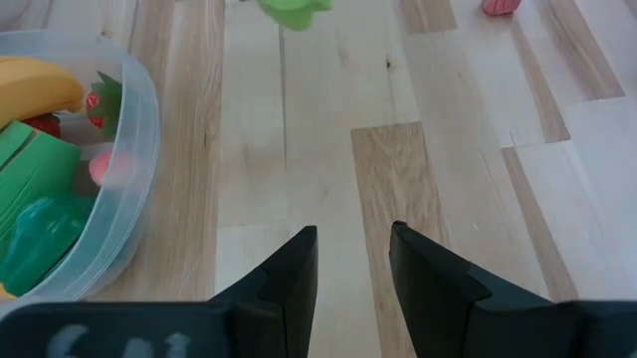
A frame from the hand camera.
**How far do I need to slide sideways to line up with the red strawberry located at column 45, row 122?**
left 18.1 centimeters

**Please report the distance between the fingertips and the yellow banana located at column 41, row 89.**
19.9 centimeters

**What vertical offset, in the gripper frame, lies between the red strawberry located at column 45, row 122 and the gripper's approach axis?**
up 2.3 centimeters

**how much further forward from the jaw tips to the red strawberry located at column 45, row 122**
10.0 centimeters

